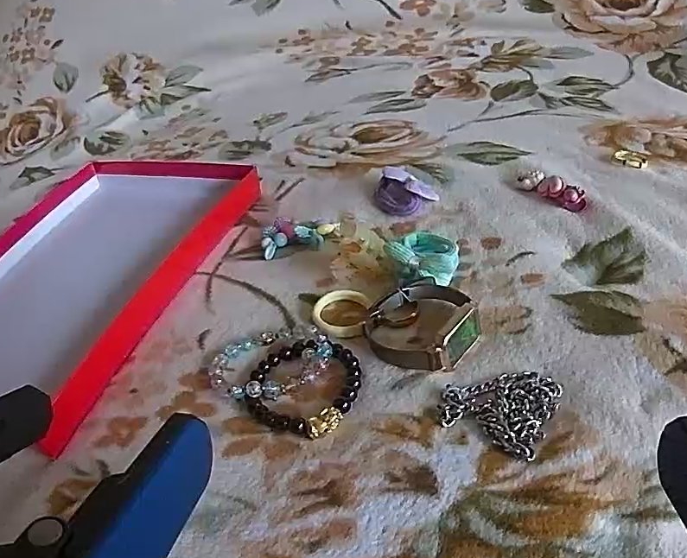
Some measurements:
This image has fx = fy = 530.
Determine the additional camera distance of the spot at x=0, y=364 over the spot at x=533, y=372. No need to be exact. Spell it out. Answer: nine centimetres
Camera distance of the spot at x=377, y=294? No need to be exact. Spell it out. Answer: thirty-two centimetres
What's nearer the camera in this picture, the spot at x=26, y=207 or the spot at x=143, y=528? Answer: the spot at x=143, y=528
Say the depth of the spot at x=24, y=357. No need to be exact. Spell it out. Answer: thirty-three centimetres
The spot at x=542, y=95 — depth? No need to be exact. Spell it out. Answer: fifty-two centimetres
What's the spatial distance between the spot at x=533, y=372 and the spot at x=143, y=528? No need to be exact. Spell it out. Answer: twenty-one centimetres
